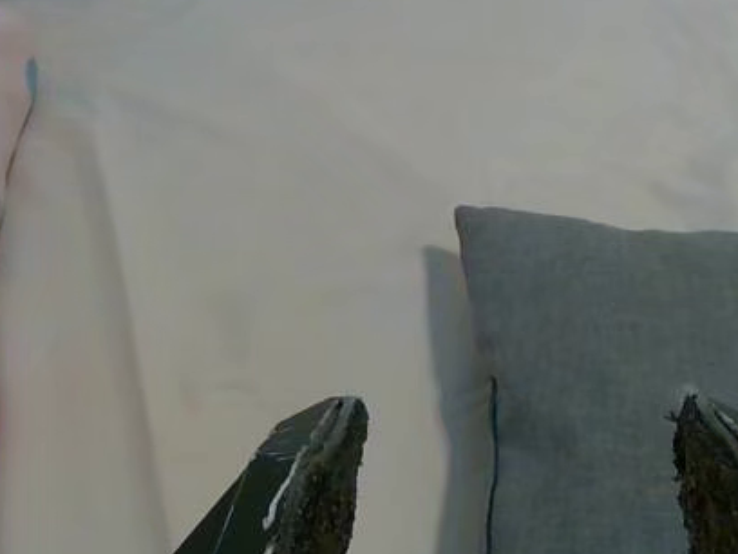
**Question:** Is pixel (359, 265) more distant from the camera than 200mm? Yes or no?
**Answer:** yes

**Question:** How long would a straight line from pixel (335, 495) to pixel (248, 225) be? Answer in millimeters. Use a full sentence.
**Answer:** Measured in 3D, the distance from pixel (335, 495) to pixel (248, 225) is 440mm.

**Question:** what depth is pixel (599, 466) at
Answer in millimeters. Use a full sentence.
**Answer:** Relative to the camera, pixel (599, 466) sits at a depth of 304mm.

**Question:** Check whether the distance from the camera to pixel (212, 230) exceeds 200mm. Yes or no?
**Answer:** yes

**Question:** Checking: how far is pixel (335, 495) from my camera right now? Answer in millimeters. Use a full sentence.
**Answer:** Pixel (335, 495) appears at a camera distance of 98mm.

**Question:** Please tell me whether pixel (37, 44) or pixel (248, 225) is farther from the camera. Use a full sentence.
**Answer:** In terms of distance to the camera, between pixel (37, 44) and pixel (248, 225) the larger belongs to pixel (37, 44).

